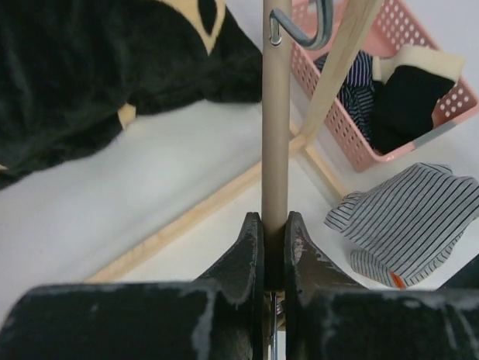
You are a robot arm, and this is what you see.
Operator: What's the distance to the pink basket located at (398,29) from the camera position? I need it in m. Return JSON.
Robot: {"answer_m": 0.580}
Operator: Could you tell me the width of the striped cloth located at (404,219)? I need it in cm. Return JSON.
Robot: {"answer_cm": 9.4}
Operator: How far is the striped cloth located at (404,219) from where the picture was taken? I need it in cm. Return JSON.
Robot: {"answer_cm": 33.8}
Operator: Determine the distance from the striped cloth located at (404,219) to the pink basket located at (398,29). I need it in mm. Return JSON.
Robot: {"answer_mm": 391}
